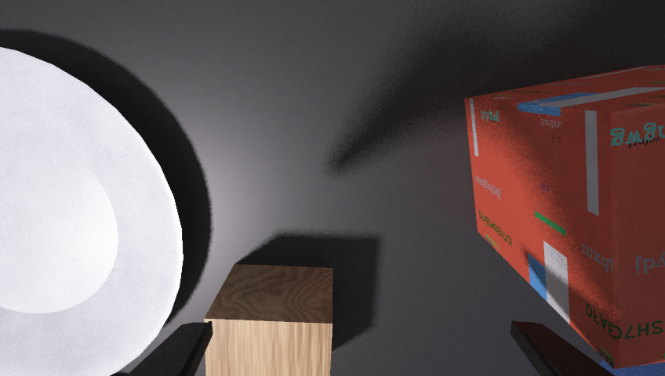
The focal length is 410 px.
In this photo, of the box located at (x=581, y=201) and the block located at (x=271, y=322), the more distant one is the block.
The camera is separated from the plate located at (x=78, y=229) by 0.19m.
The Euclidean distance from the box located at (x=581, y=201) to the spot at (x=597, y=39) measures 0.11m.
